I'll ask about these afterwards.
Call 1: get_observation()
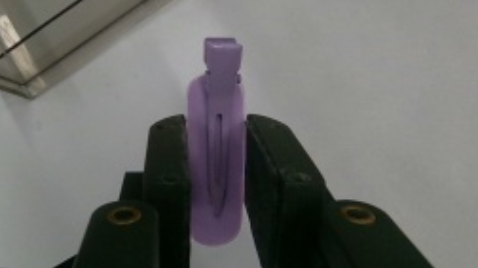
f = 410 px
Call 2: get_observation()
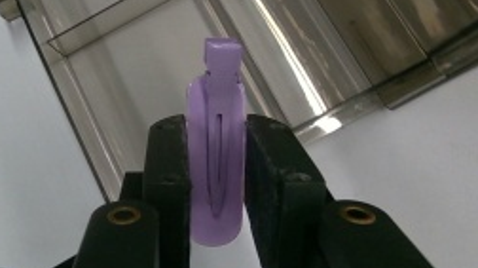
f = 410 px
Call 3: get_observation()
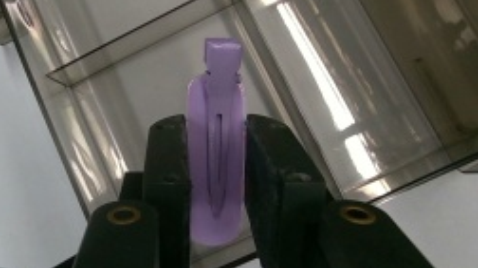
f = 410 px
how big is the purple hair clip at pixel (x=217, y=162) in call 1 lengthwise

0.047 m.

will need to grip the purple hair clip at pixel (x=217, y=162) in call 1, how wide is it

0.013 m.

